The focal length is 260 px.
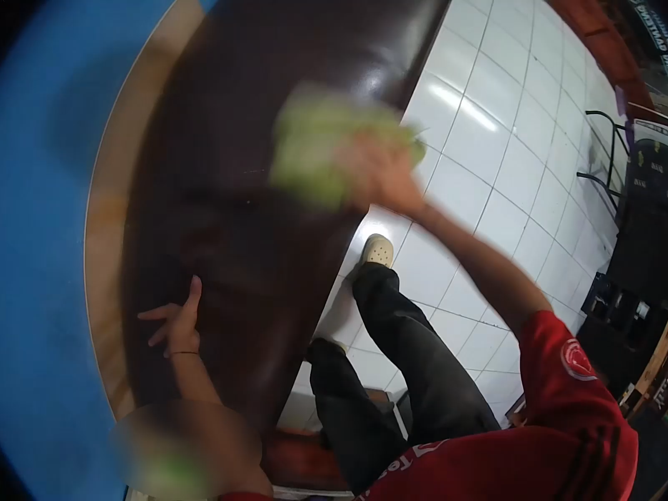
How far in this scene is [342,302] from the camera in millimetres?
1015

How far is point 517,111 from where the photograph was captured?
858 millimetres

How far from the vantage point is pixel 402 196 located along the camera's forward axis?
0.361 m

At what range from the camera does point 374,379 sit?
3.763ft

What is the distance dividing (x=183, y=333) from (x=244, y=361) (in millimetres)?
234

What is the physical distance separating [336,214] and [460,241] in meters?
0.185

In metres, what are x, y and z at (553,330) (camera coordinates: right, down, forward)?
(0.238, 0.086, 0.193)

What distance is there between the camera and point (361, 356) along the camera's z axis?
1.102m

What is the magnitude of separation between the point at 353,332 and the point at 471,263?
82.9cm

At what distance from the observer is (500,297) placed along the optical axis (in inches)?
10.63

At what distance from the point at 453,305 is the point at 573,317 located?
1355 mm

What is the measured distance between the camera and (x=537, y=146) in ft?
2.943

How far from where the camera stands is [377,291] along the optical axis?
0.858m

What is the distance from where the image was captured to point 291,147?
29.8cm

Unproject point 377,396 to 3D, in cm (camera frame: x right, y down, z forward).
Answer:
(20.6, 70.5, 108.1)

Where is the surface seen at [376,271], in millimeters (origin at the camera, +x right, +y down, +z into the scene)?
(150, 75, 897)
